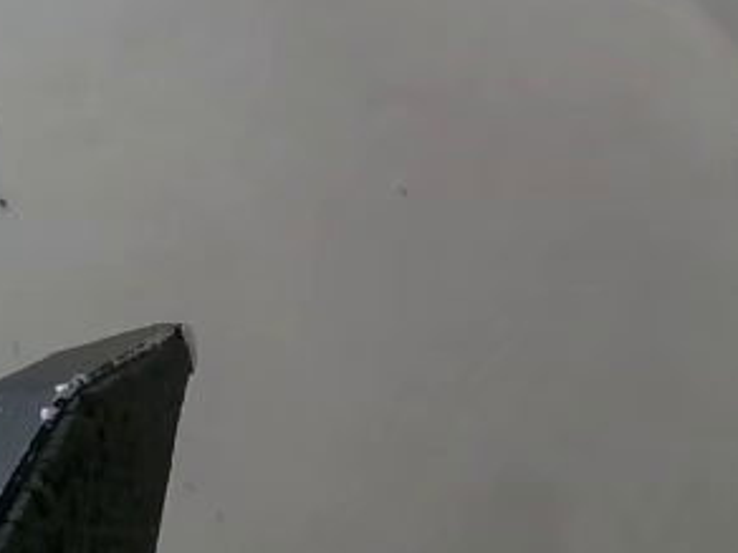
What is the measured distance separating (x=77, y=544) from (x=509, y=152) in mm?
92

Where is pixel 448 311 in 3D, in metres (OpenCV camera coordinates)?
(0.011, 0.005, 0.132)

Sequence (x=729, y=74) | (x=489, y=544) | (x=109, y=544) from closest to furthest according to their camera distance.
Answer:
(x=109, y=544) → (x=489, y=544) → (x=729, y=74)

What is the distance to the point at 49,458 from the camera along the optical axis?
0.072 meters

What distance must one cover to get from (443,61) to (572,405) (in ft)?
0.185

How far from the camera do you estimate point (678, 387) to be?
0.429 ft

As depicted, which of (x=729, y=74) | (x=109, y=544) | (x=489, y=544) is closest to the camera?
(x=109, y=544)

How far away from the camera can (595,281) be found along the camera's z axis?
0.138 meters

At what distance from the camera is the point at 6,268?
4.89 inches

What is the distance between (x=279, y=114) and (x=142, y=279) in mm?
32

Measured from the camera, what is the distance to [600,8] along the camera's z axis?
0.163 metres

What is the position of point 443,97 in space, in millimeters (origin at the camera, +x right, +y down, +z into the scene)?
(11, -27, 148)

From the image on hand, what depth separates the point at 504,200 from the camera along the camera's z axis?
14.2 cm

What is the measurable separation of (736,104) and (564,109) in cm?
3.1

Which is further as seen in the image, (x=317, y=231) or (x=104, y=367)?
(x=317, y=231)

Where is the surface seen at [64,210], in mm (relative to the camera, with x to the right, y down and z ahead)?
(-38, -8, 129)

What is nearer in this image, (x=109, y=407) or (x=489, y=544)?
(x=109, y=407)

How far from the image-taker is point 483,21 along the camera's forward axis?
156 millimetres

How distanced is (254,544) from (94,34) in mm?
76

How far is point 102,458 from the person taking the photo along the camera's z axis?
79mm

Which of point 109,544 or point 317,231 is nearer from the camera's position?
point 109,544

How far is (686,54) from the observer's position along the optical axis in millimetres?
162
